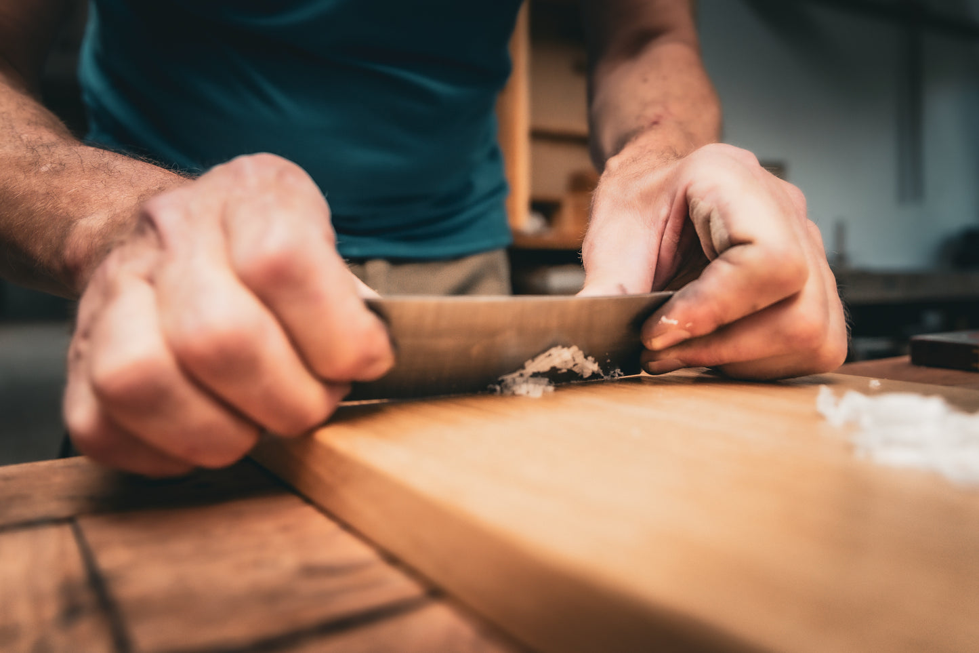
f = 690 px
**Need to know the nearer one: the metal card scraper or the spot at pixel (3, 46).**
The metal card scraper.

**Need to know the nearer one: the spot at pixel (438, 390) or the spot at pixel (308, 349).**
The spot at pixel (308, 349).

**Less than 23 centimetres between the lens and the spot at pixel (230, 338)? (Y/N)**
Y.

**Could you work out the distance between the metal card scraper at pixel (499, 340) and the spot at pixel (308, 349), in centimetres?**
7.8 centimetres.

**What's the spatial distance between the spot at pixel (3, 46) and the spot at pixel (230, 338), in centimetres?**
30.3 centimetres.

